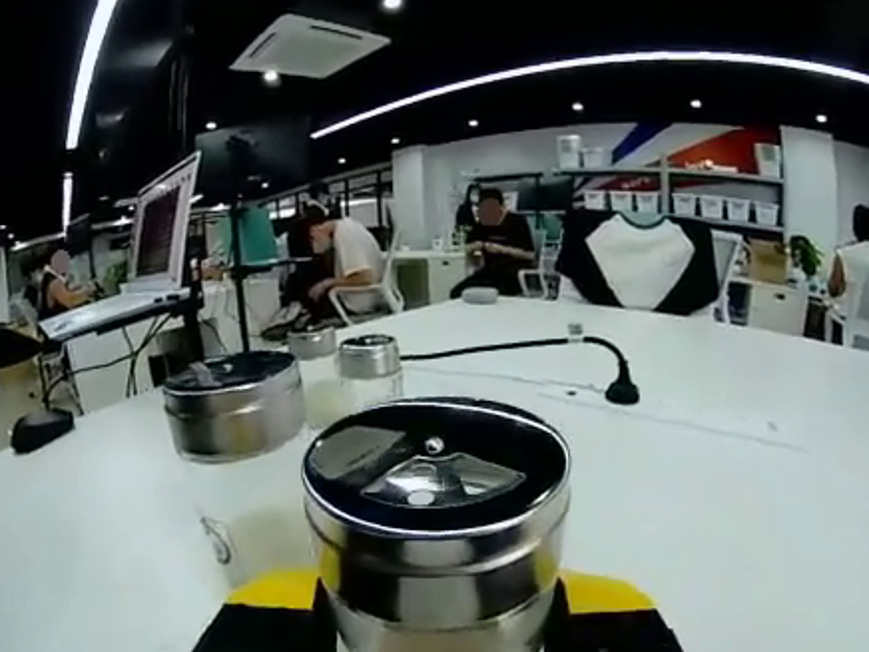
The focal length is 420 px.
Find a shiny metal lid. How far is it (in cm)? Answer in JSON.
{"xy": [367, 355], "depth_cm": 29.0}
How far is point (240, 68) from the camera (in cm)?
229.1
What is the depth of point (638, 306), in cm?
102.3
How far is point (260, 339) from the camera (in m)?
2.17
